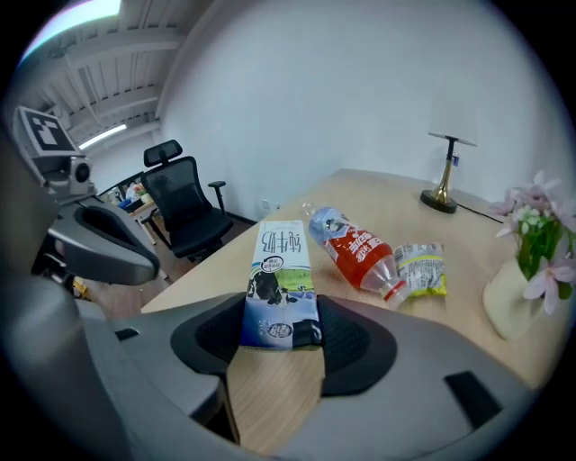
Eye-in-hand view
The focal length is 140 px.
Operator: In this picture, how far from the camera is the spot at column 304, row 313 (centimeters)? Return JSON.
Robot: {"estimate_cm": 8.0}
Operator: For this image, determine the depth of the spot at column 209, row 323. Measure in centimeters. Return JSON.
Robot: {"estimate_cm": 5.2}
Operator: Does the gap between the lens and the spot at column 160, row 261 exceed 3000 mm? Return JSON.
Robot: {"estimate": false}
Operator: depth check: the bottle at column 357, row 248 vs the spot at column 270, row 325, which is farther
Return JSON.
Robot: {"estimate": "bottle at column 357, row 248"}
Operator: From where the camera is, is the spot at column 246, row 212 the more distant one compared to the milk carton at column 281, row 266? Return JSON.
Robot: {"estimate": true}
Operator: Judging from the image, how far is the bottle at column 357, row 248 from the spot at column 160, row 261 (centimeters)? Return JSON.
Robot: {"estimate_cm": 222.1}
